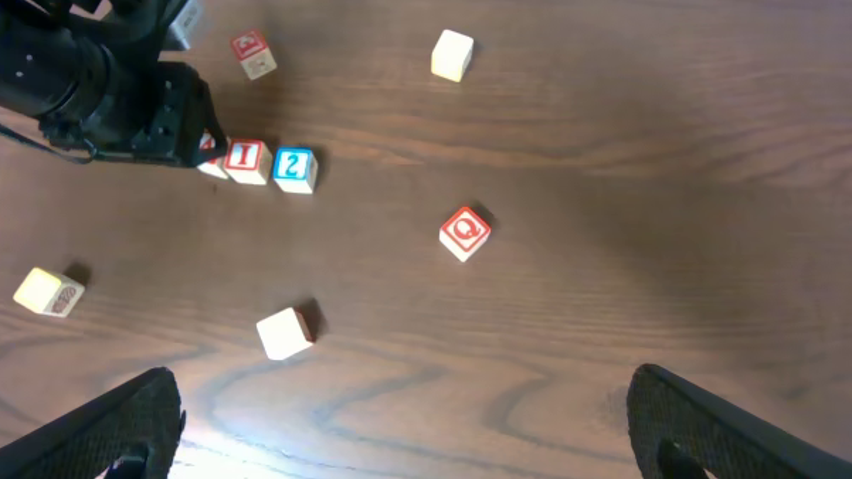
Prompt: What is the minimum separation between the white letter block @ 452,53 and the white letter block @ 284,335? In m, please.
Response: ~0.26 m

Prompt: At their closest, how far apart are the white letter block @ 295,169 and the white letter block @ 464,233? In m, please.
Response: ~0.12 m

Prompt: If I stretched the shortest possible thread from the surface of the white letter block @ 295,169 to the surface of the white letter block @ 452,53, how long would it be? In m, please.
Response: ~0.14 m

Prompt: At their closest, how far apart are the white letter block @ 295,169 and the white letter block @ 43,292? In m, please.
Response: ~0.19 m

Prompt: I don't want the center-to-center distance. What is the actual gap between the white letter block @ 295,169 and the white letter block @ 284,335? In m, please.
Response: ~0.11 m

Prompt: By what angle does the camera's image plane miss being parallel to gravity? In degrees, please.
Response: ~74 degrees

